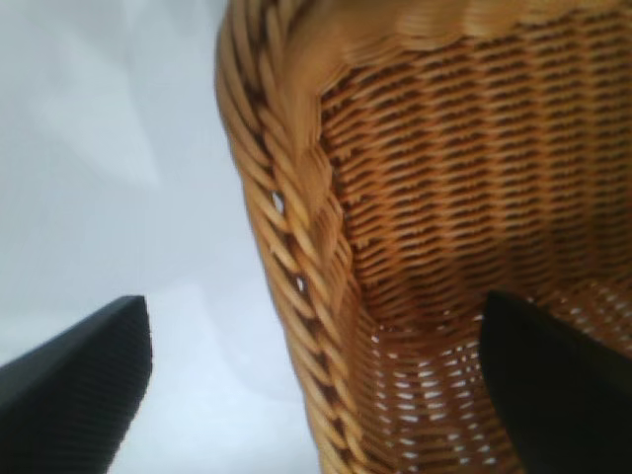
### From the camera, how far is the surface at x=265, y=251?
I'd estimate 12.9 centimetres.

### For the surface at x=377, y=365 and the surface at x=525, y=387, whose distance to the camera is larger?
Farther: the surface at x=377, y=365

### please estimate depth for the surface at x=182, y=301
About 22.9 centimetres from the camera.

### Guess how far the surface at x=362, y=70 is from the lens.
Maybe 19.4 centimetres.

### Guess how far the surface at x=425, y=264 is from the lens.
Around 22.3 centimetres.

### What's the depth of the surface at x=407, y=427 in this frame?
Around 19.9 centimetres.

